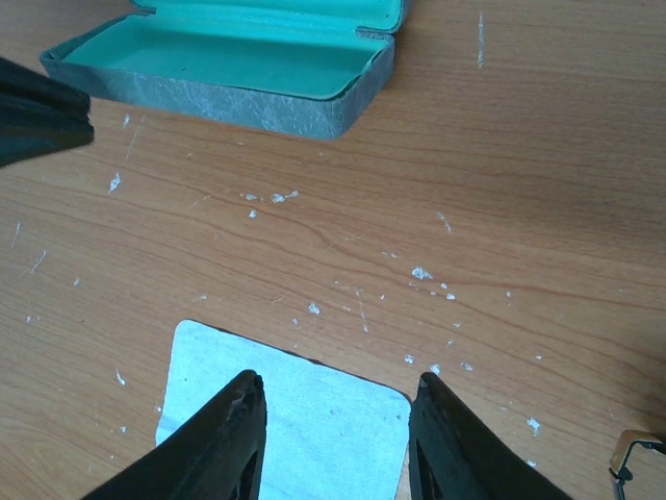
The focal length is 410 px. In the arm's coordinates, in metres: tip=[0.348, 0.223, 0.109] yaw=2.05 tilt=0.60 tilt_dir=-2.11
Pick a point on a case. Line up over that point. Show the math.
Case: pixel (289, 67)
Going straight down, the gripper lands at: (412, 322)
Gap right in the image ≈ -0.051 m
Gap up in the image ≈ 0.119 m
Image right, in the arm's axes = (cos(yaw), sin(yaw)) = (cos(2.05), sin(2.05)) = (-0.461, 0.887)
Image up, in the arm's axes = (-sin(yaw), cos(yaw)) = (-0.887, -0.461)
Move = gap right × image right + gap up × image up = -0.051 × (-0.461, 0.887) + 0.119 × (-0.887, -0.461) = (-0.082, -0.100) m
Goal = tip + move = (0.348, 0.223) + (-0.082, -0.100) = (0.266, 0.123) m
Distance to move = √((-0.082)² + (-0.100)²) = 0.129 m
Lined up to begin with (within 0.02 m)? 0.129 ≥ 0.02, so no
